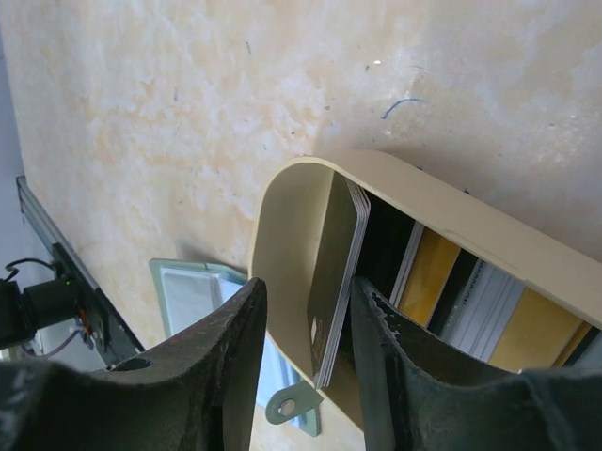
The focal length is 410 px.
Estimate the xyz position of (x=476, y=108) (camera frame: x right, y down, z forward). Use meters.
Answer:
(0.064, -0.043, 0.146)

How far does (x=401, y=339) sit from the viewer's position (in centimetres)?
8.7

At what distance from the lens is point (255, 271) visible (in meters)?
0.197

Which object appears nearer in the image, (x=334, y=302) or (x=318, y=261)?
(x=334, y=302)

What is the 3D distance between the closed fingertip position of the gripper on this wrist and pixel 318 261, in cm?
4.6

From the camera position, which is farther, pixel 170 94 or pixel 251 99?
pixel 170 94

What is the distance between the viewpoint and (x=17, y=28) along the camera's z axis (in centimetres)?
54.7

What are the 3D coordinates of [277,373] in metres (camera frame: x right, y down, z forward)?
(-0.015, 0.097, 0.265)

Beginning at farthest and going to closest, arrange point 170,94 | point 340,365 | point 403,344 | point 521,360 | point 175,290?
point 175,290 → point 170,94 → point 340,365 → point 521,360 → point 403,344

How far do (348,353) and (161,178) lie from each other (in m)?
0.230

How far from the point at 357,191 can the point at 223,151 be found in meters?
0.138

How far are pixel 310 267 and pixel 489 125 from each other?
107 millimetres

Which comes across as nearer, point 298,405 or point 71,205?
point 298,405

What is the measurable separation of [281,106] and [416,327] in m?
0.157

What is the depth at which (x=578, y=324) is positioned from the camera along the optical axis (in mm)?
115

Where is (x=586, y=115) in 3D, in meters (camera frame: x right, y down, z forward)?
(0.089, -0.034, 0.122)

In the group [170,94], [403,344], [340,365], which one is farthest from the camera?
[170,94]

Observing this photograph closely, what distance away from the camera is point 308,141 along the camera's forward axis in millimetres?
211

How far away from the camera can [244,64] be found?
234 mm

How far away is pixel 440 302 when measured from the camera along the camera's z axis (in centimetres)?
14.9

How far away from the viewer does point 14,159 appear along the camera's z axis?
2.464ft

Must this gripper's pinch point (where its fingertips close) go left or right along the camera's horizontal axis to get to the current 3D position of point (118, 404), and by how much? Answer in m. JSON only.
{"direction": "left", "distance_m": 0.022}

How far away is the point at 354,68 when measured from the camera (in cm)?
18.0

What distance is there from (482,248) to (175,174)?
26.3cm

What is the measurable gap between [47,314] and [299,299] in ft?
1.663

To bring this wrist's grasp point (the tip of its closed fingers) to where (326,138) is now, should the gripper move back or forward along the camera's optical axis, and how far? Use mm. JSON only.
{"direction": "forward", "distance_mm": 52}

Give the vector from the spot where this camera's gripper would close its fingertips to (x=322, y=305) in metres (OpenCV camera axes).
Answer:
(0.007, 0.015, 0.035)
